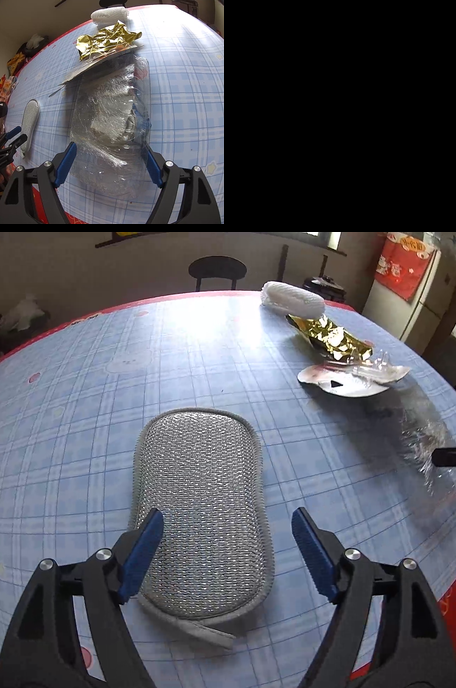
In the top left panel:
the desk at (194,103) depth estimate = 111 mm.
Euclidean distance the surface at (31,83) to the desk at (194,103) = 512 mm.
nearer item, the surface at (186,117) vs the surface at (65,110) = The surface at (186,117).
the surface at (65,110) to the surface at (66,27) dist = 1272 mm.
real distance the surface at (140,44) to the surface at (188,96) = 136 mm.
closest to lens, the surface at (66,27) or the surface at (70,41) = The surface at (70,41).
